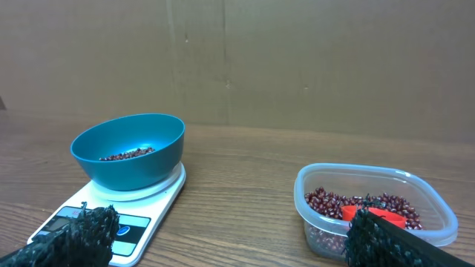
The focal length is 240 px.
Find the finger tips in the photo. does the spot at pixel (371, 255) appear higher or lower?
The spot at pixel (371, 255) is lower in the photo.
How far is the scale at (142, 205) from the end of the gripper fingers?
The gap is 0.291 meters.
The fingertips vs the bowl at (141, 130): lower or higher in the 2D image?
In the 2D image, the fingertips appear lower than the bowl at (141, 130).
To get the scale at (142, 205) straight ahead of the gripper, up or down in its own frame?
Move the gripper down.
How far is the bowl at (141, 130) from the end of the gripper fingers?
The gap is 0.400 meters.
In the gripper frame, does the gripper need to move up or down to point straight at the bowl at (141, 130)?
Move the gripper down.
